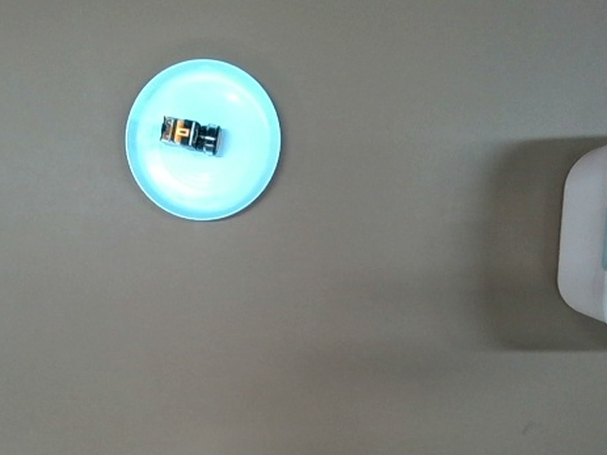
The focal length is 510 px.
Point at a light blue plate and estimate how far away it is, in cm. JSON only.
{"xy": [195, 185], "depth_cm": 62.0}
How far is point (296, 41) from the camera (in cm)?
59.4
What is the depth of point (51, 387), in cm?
67.7
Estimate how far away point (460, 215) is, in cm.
61.5
